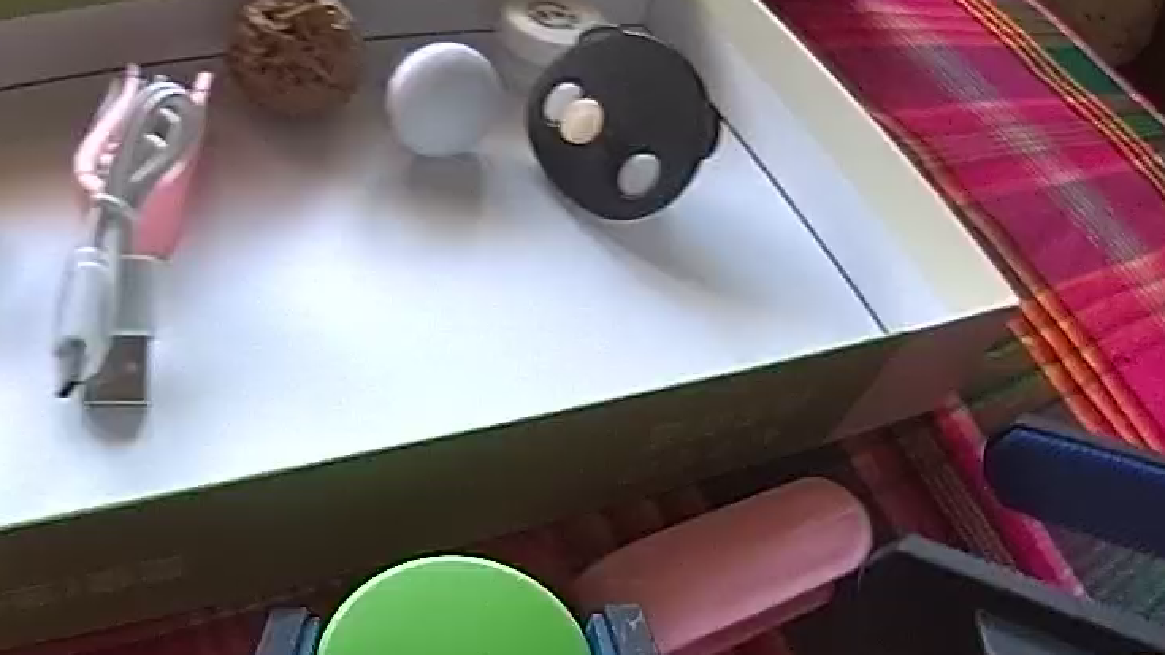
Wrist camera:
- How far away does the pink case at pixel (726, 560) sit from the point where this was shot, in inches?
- 5.5 inches.
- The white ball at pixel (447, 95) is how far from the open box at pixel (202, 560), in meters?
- 0.120 meters.
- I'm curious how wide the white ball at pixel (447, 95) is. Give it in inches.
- 1.1 inches.
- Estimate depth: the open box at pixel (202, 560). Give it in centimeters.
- 13.2 centimeters.
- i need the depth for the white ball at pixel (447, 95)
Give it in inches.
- 8.1 inches.
